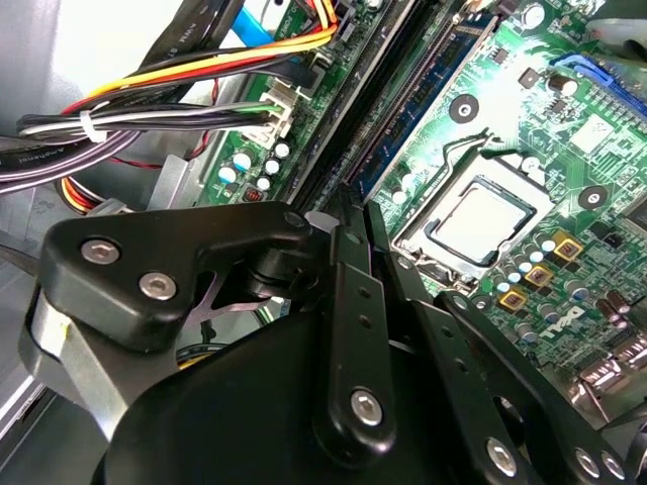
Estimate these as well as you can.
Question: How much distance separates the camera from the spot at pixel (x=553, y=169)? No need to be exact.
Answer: Estimated at 17 centimeters.

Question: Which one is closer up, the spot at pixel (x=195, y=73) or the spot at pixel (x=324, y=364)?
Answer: The nearer one is the spot at pixel (x=324, y=364).

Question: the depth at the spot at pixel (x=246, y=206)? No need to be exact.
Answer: I'd say 11 centimeters.

